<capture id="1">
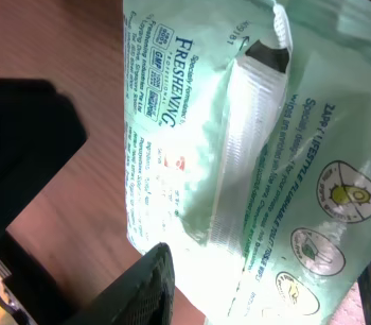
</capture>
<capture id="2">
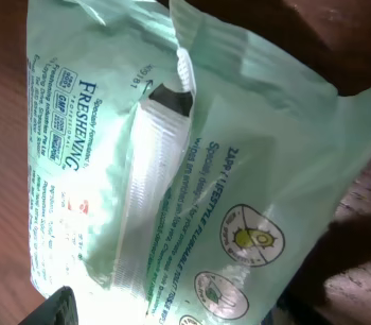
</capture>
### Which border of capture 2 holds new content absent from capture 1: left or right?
right

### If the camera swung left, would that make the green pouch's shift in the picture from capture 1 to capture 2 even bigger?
no

